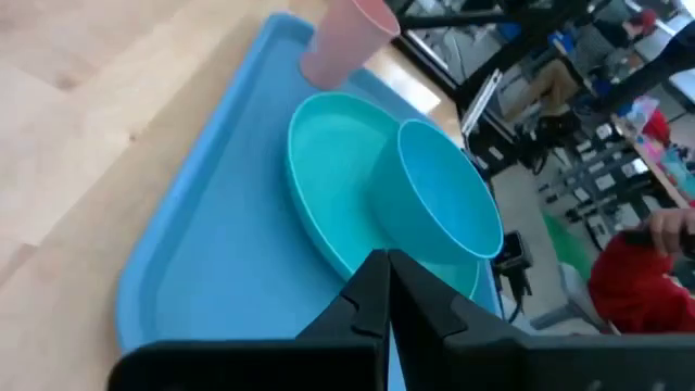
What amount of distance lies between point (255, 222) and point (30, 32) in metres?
0.197

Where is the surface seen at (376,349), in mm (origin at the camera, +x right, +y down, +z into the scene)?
(3, 15, 36)

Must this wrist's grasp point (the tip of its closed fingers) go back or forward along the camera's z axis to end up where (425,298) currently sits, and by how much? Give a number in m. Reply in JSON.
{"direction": "back", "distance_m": 0.037}

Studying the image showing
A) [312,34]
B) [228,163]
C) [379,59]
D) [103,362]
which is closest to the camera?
[103,362]

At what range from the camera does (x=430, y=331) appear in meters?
0.064

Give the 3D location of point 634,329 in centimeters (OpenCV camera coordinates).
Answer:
(48.6, 22.3, 59.4)

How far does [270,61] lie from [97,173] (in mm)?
239

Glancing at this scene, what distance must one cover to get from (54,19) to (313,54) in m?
0.244

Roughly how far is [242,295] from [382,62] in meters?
0.516

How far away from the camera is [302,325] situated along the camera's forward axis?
0.251 metres

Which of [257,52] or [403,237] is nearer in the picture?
[403,237]

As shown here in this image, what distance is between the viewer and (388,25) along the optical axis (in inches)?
16.16

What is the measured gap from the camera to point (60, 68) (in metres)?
0.235

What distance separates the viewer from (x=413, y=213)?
28.2cm

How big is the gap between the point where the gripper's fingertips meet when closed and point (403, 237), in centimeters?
19.3

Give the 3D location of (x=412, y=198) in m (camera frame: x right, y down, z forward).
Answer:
(0.049, -0.001, 0.279)

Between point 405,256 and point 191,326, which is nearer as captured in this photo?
point 405,256

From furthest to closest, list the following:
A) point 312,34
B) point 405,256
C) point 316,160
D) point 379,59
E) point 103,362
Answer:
point 379,59, point 312,34, point 316,160, point 103,362, point 405,256

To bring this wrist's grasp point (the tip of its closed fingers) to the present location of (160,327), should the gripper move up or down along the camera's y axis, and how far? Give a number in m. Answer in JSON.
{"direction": "down", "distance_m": 0.052}

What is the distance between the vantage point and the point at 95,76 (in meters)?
0.249

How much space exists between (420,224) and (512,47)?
0.584 metres

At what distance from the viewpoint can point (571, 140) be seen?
813 mm

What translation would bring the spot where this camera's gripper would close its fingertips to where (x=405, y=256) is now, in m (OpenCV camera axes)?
(0.006, -0.003, -0.009)

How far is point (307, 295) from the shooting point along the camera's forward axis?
0.268 meters

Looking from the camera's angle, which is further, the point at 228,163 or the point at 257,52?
the point at 257,52

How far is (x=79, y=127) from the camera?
0.224 meters

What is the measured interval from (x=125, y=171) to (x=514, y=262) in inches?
17.08
